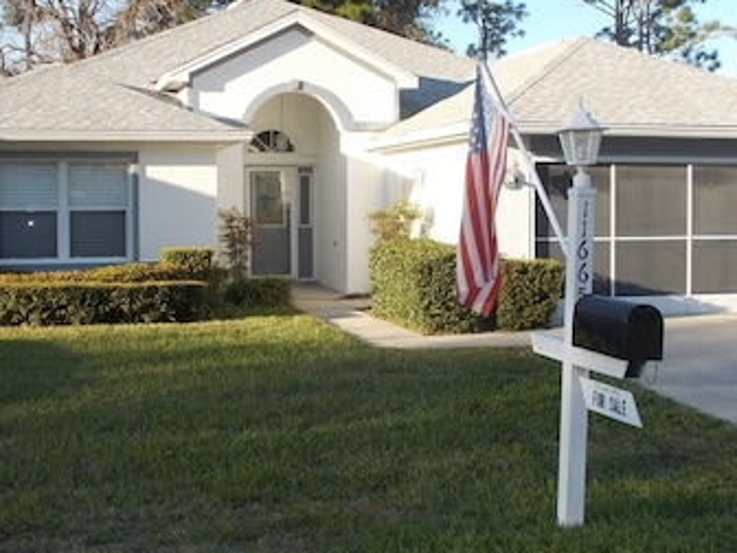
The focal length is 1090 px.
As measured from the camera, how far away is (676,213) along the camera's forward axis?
15.9 metres

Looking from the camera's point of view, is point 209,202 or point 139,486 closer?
point 139,486

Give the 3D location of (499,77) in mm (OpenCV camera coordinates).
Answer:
(2326, -3543, 19356)

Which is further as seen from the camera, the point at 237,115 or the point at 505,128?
the point at 237,115

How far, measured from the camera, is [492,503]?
659cm

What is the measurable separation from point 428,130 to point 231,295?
153 inches

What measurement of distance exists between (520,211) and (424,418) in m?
6.78

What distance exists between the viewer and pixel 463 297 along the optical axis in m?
6.72

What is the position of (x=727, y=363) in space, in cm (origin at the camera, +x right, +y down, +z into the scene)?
(387, 93, 1187)

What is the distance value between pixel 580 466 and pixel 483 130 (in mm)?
2024

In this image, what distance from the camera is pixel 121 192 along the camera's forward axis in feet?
55.0

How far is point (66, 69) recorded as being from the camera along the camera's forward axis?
1913 centimetres

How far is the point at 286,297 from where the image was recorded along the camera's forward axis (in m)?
17.2

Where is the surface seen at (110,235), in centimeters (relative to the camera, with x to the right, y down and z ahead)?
(-398, -63, 1675)

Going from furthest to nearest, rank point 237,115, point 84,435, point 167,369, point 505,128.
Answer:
point 237,115 > point 167,369 > point 84,435 > point 505,128

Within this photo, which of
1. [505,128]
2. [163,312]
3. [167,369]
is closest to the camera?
[505,128]

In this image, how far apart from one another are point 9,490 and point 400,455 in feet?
8.62

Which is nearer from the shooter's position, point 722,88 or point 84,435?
point 84,435

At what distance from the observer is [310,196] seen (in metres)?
21.1

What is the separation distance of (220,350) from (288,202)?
9.19 metres

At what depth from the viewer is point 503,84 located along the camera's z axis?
1787cm

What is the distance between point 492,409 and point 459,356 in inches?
103

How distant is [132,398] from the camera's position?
31.1 feet
